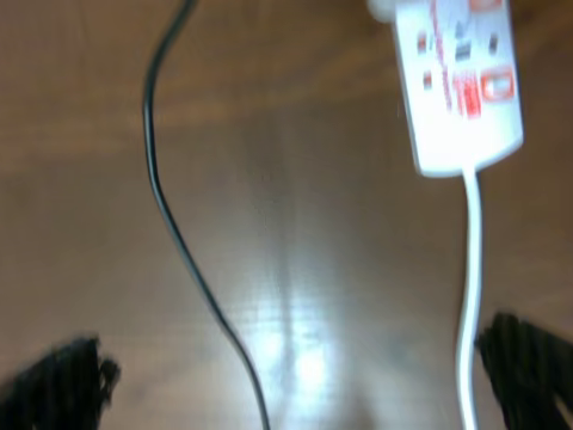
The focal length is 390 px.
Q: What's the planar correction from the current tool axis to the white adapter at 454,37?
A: right: 4.1 in / up: 2.8 in
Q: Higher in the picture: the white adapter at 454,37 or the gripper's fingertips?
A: the white adapter at 454,37
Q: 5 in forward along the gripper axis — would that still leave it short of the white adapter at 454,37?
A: yes
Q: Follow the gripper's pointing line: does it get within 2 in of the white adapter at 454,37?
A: no
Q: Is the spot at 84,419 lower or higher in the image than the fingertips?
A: lower
